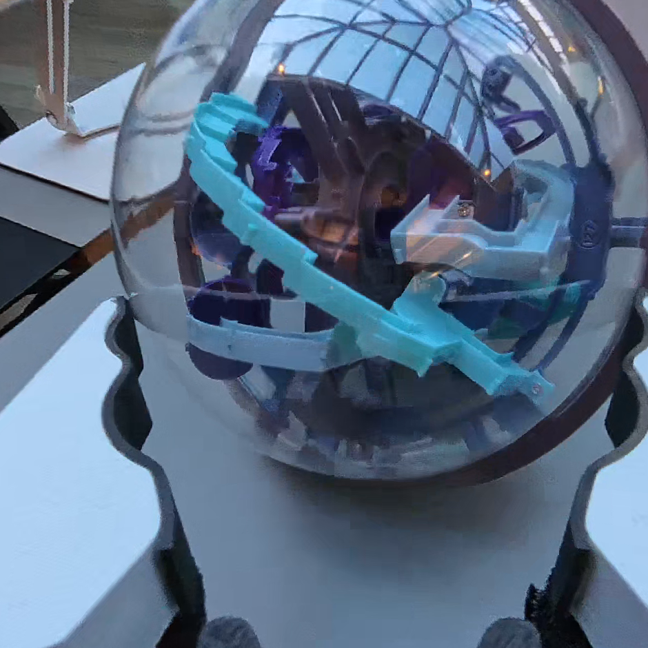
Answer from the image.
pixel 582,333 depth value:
4.9 inches
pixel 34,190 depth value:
15.7 inches
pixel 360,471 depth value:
5.7 inches
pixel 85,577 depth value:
2.7 inches
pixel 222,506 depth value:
8.3 inches
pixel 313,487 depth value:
8.2 inches
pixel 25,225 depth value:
14.5 inches
